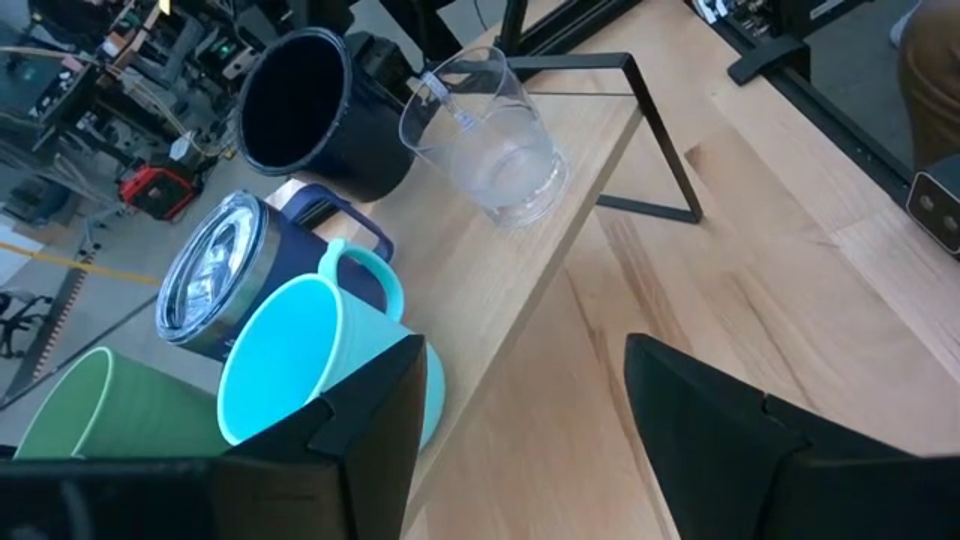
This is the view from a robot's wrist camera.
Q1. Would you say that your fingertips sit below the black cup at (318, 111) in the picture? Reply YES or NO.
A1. YES

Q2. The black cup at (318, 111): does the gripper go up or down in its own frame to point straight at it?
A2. Up

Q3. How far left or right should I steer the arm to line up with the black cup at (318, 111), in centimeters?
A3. 13.4cm to the left

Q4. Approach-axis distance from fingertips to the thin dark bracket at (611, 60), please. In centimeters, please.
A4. Roughly 21.3cm

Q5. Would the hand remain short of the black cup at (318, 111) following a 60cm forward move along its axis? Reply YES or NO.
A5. NO

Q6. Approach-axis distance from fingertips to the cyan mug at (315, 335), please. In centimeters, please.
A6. Roughly 14.6cm

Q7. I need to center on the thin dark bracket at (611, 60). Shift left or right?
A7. Right

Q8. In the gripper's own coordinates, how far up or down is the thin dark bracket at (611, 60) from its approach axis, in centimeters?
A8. 7.7cm up

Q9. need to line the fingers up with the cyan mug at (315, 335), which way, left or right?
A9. Left

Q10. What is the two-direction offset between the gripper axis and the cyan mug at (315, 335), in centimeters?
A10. 10.5cm to the left, then 6.9cm down

